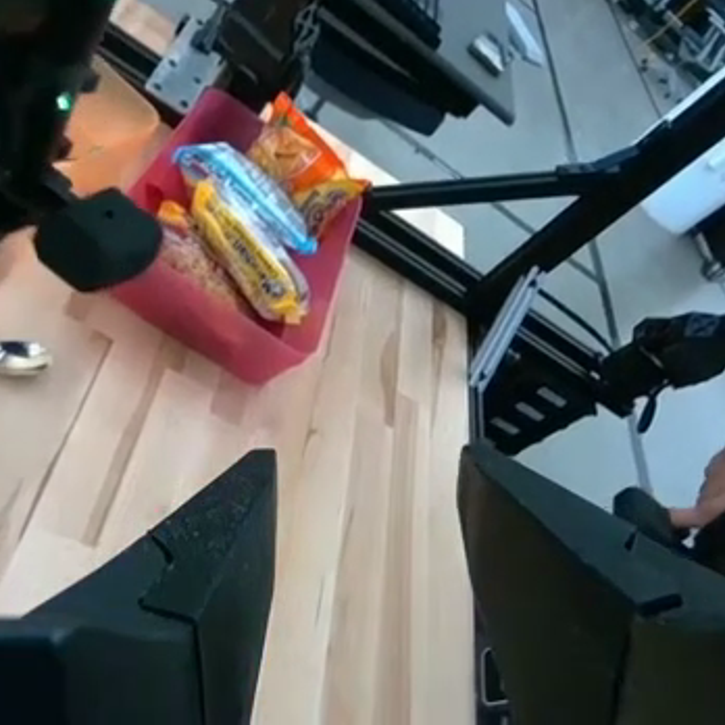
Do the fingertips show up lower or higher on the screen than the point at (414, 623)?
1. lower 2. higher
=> 2. higher
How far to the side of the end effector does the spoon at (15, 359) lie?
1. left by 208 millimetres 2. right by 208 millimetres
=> 1. left by 208 millimetres
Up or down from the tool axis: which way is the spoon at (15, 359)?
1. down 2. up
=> 1. down
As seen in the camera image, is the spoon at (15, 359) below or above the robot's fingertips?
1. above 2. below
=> 1. above
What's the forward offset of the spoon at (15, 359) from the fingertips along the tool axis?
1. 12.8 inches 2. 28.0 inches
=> 1. 12.8 inches
